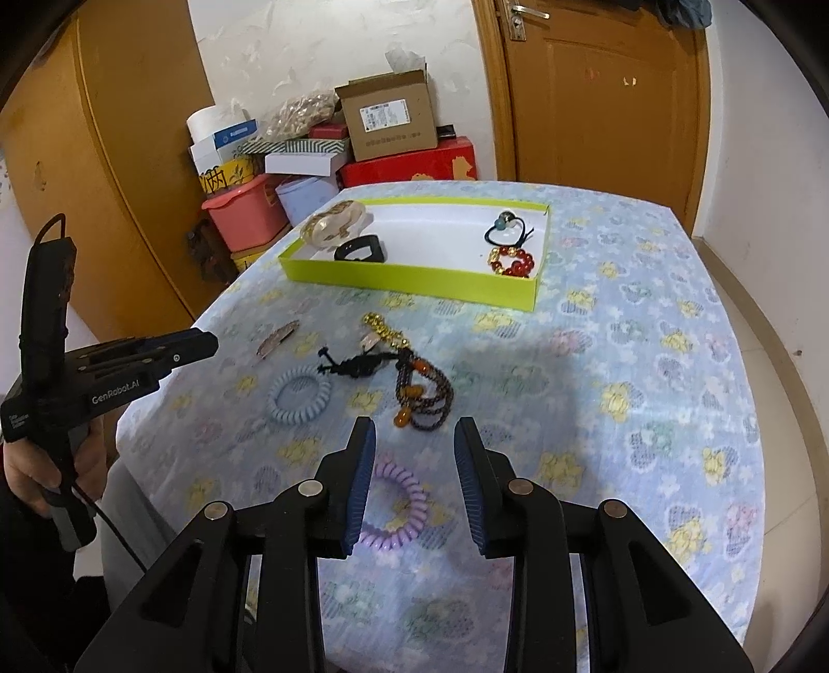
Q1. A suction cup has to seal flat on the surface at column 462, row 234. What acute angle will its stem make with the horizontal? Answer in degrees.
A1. 89 degrees

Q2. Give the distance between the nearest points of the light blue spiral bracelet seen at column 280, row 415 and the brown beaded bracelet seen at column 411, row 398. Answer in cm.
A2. 5.1 cm

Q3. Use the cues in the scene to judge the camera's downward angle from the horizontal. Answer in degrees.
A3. 44 degrees

